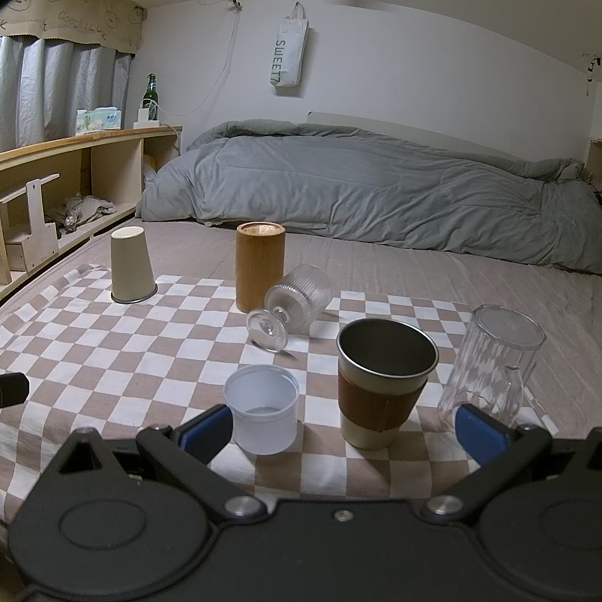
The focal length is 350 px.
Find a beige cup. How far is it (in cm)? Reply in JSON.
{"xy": [386, 358], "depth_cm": 31.4}
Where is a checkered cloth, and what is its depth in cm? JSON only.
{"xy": [103, 364], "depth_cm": 34.1}
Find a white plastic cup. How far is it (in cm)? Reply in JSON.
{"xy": [260, 393], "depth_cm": 31.2}
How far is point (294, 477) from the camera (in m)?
0.276
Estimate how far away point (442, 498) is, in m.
0.057
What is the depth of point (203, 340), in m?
0.418
